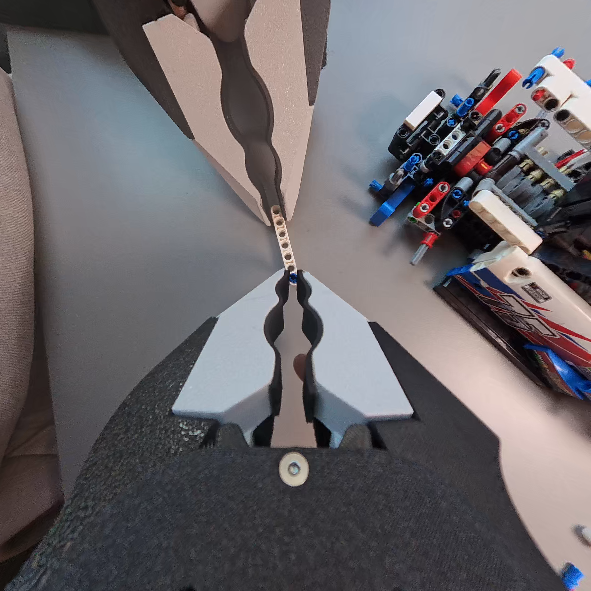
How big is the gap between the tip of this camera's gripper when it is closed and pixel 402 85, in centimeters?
15.5

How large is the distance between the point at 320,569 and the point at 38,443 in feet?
0.797

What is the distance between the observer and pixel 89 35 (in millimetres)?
180

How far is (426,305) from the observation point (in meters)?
0.170

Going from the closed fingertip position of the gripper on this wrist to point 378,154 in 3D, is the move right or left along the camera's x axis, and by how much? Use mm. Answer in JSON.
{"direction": "right", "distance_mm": 58}

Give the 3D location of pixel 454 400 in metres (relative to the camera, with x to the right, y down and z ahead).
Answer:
(0.043, 0.028, 0.067)

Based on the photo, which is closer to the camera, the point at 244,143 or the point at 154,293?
the point at 244,143

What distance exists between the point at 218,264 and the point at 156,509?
0.480ft

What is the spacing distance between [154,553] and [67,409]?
0.637 ft

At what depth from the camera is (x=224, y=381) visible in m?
0.072

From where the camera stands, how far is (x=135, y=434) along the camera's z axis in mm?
59

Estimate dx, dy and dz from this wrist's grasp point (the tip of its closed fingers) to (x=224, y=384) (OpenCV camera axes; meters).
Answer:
(-0.020, 0.040, -0.082)

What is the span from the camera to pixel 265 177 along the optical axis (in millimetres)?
175

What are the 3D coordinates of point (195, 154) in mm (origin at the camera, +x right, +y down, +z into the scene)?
(-71, -100, 177)

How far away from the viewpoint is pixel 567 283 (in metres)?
0.124

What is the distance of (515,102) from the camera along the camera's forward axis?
173mm

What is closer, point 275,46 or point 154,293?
point 275,46

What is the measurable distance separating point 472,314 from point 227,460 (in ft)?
0.566

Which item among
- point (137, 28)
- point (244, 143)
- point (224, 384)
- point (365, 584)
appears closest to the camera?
point (365, 584)

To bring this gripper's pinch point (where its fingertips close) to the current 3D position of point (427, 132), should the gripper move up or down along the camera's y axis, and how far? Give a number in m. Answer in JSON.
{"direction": "up", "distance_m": 0.090}

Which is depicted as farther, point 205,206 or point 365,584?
point 205,206

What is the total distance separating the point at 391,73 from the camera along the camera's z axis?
6.91 inches

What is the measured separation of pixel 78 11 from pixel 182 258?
0.183 metres

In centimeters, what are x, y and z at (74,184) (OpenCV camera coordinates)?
(-15.8, -7.9, 17.7)

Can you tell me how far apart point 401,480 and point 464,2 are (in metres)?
0.292

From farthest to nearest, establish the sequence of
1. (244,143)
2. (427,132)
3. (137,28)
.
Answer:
(427,132)
(244,143)
(137,28)

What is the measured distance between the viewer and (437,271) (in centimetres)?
17.1
